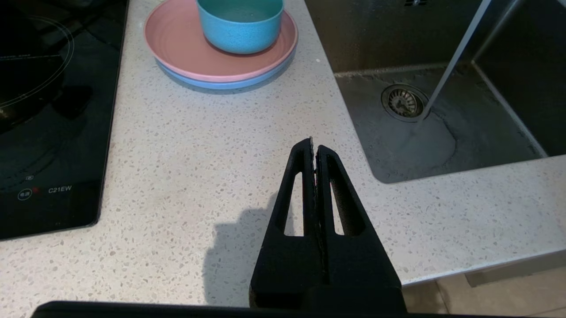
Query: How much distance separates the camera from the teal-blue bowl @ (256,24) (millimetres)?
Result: ~324 millimetres
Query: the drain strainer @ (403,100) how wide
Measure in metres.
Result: ~0.098 metres
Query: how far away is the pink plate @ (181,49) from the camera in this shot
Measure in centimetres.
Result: ~35.8 centimetres
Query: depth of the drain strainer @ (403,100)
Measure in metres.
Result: ~0.656 metres
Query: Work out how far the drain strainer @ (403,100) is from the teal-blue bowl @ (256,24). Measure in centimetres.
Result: ~44.8 centimetres
